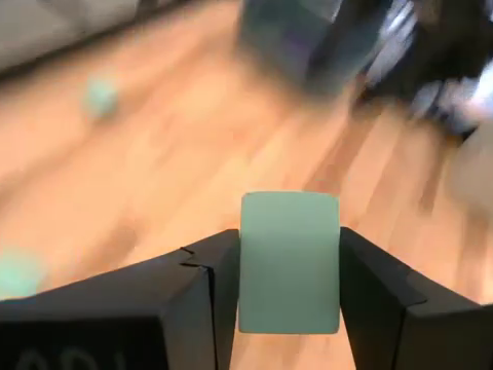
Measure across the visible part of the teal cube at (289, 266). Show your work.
Real size ≈ 4.1 cm
Endpoints: (289, 192), (289, 333)
Size in pixels = 333 - 192 = 141 px
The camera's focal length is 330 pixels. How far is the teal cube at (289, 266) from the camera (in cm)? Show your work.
Depth = focal length × real size / size in pixels = 330 × 4.1 / 141 = 9.6 cm
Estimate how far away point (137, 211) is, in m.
0.32
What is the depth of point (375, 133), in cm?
52.2
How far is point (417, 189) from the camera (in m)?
0.48
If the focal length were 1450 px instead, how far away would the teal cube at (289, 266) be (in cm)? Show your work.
Depth = focal length × real size / size in pixels = 1450 × 4.1 / 141 = 42.2 cm
